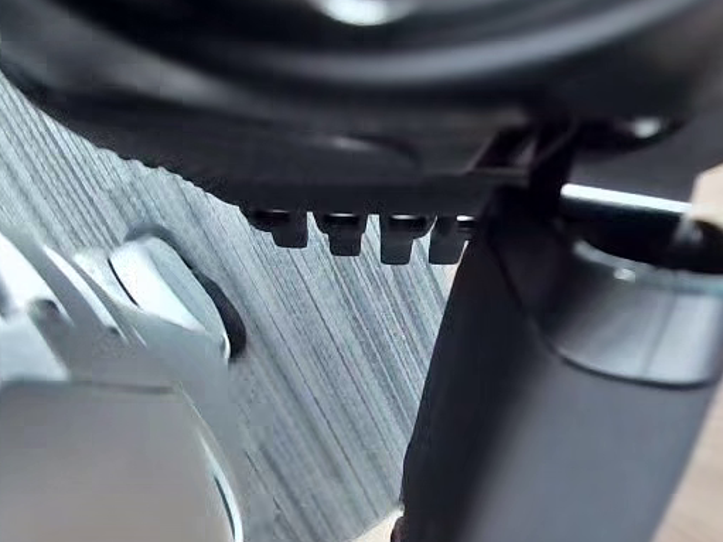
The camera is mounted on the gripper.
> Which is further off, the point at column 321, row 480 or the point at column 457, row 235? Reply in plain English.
The point at column 321, row 480 is further.
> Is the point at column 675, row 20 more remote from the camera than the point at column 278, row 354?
Nope.
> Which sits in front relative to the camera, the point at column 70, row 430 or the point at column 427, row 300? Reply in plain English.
The closer one is the point at column 70, row 430.
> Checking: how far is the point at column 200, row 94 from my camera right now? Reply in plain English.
0.045 m from the camera.
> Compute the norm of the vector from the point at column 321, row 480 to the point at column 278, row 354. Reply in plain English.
Around 0.200 m, point to point.
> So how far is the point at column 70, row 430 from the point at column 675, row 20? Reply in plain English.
Roughly 0.133 m.
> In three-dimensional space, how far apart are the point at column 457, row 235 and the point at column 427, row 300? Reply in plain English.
I get 0.569 m.
